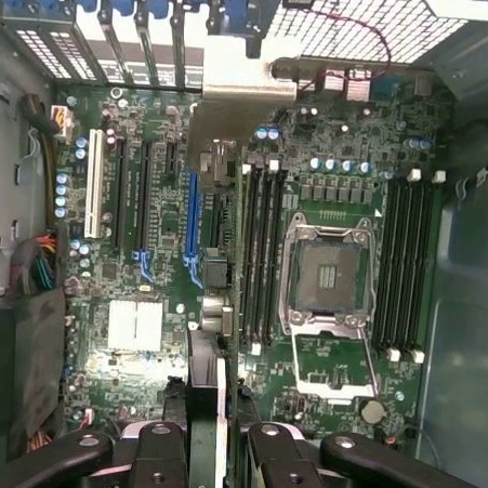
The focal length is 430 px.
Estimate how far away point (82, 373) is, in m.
0.365
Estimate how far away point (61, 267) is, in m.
0.342
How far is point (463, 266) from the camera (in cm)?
32.3
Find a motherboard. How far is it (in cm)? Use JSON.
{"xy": [321, 232], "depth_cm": 35.3}
